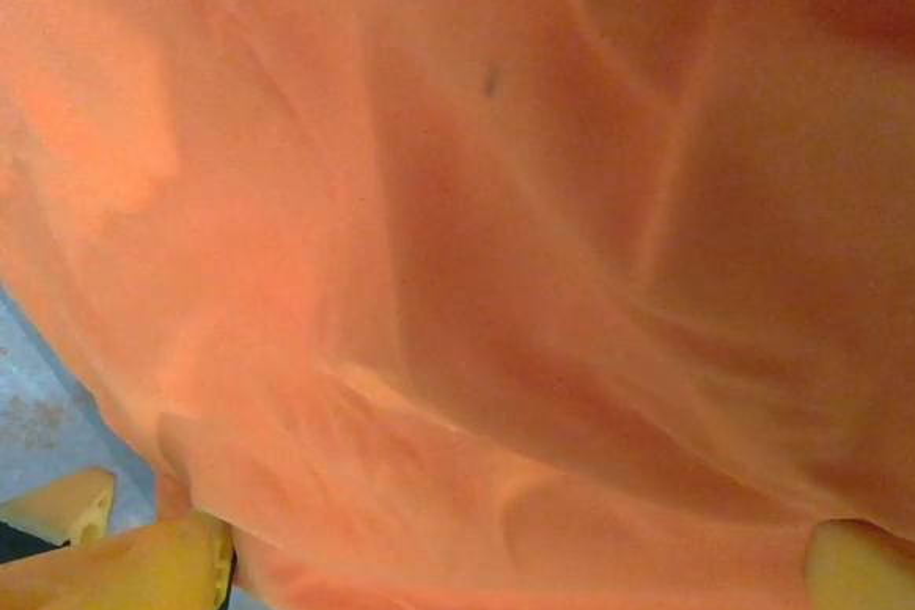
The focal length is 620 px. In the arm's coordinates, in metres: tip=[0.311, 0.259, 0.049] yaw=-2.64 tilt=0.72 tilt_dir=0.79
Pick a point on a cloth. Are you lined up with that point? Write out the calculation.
Cloth: pixel (525, 280)
Spot straight below the gripper: (621, 433)
Error right in the image ≈ -0.023 m
Error up in the image ≈ 0.023 m
Image right, in the arm's axes = (cos(yaw), sin(yaw)) = (cos(-2.64), sin(-2.64)) = (-0.877, -0.481)
Image up, in the arm's axes = (-sin(yaw), cos(yaw)) = (0.481, -0.877)
Move = error right × image right + error up × image up = -0.023 × (-0.877, -0.481) + 0.023 × (0.481, -0.877) = (0.031, -0.009) m
Target = tip + move = (0.311, 0.259) + (0.031, -0.009) = (0.342, 0.250) m
Distance to move = √(0.031² + (-0.009)²) = 0.032 m
Lined up (within 0.02 m)? 0.032 ≥ 0.02, so no
